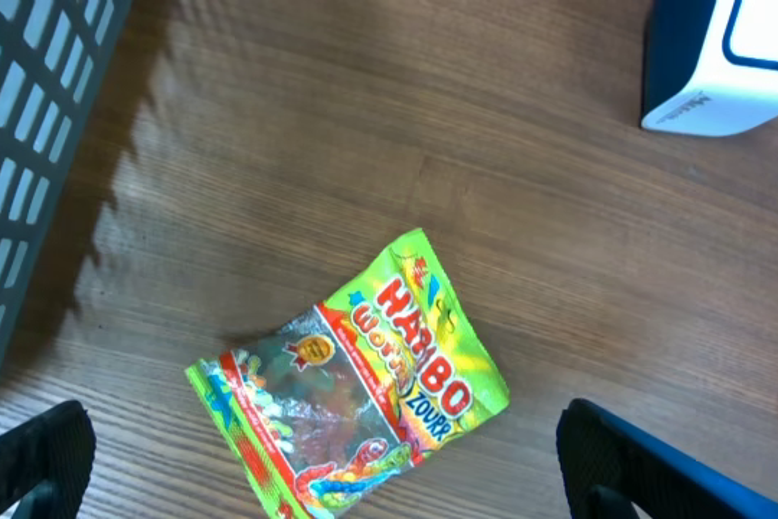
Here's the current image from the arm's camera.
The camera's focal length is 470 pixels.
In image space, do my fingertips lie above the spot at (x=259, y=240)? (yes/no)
no
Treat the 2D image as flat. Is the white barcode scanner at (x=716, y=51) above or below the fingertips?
above
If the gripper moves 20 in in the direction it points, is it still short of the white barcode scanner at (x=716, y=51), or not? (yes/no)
no
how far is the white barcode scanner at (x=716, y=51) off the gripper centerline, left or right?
right by 25.0 cm
